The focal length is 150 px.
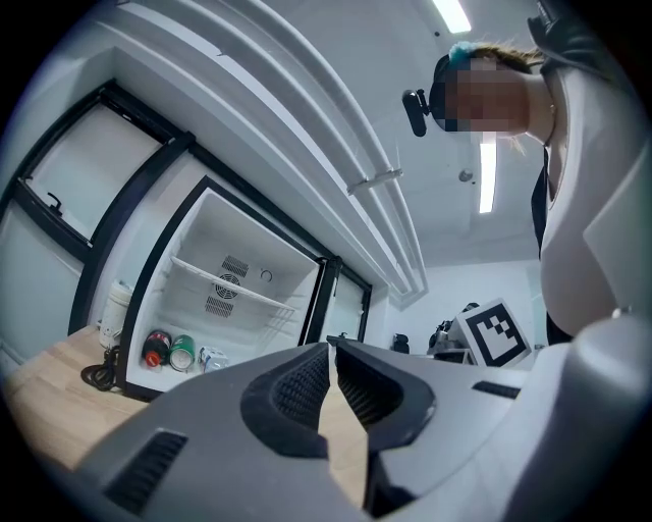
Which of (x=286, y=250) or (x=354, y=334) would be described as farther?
(x=354, y=334)

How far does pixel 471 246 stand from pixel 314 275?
11.205 feet

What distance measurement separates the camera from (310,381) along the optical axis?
3.06 inches

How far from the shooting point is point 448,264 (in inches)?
99.00

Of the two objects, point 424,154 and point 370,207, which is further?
point 424,154

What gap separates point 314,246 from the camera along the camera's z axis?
1.489 meters

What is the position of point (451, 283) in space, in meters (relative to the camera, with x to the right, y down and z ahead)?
(2.244, 0.387, 2.335)

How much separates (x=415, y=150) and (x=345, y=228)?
153.4cm

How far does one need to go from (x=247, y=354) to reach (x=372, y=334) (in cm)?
183.2

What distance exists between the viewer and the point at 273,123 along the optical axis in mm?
748

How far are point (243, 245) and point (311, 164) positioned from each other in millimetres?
866

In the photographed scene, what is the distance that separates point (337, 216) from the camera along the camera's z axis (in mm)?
1333

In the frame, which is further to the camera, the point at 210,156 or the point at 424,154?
the point at 424,154

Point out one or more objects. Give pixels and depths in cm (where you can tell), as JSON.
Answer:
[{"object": "fridge", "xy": [245, 245], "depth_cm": 44.6}, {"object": "cola bottle", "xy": [155, 349]}]

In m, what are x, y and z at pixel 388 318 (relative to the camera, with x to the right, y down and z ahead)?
(0.851, 0.788, 2.009)

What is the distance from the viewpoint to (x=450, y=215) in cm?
233.4

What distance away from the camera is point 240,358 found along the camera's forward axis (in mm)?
442

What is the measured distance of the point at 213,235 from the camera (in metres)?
0.411
